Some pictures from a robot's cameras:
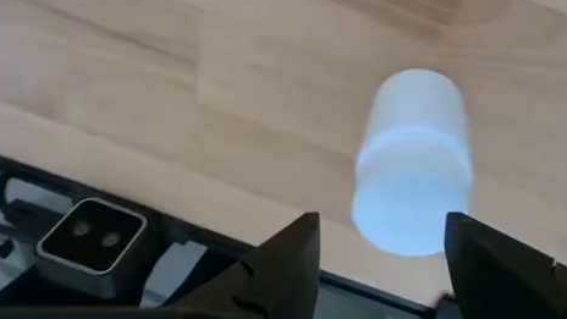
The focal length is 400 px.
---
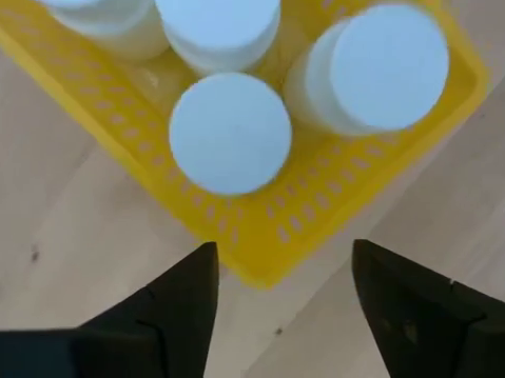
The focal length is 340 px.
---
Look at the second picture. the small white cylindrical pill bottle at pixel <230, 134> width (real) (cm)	3.8
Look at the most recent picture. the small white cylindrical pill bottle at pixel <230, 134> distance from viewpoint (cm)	10.5
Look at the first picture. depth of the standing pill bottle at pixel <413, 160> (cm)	11.8
